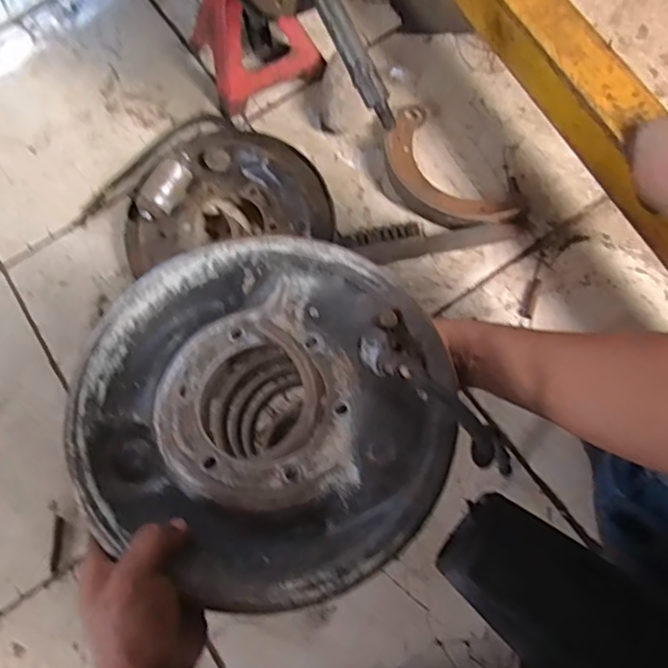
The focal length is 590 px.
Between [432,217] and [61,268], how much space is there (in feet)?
1.681

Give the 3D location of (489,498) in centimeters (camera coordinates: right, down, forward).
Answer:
(14.0, 14.9, 53.0)

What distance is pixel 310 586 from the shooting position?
0.365m

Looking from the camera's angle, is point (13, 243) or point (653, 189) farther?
point (13, 243)

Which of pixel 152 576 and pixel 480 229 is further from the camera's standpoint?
pixel 480 229

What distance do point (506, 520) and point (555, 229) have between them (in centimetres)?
43.0

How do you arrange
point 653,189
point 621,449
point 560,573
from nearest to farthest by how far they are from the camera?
point 621,449
point 560,573
point 653,189

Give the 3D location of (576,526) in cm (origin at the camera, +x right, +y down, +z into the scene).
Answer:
(27.1, 21.5, 65.8)

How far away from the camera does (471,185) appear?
0.820 m

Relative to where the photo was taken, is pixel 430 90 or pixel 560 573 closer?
pixel 560 573

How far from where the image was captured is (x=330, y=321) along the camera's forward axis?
1.508 ft

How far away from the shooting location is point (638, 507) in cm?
54.1

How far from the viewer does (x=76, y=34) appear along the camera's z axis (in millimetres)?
933

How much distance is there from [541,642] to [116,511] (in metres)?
0.332

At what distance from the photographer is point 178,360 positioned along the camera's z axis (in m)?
0.444

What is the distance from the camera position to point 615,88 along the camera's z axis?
2.129 feet

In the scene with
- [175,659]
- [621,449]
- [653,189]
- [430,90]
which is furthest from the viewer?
[430,90]

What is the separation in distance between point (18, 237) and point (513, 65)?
2.308 ft

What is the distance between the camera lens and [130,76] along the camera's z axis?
903 millimetres

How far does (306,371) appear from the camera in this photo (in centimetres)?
42.5

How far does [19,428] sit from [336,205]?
1.657ft

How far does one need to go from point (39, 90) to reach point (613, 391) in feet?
3.018

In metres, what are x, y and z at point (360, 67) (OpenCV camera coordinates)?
(0.027, -0.272, 0.601)
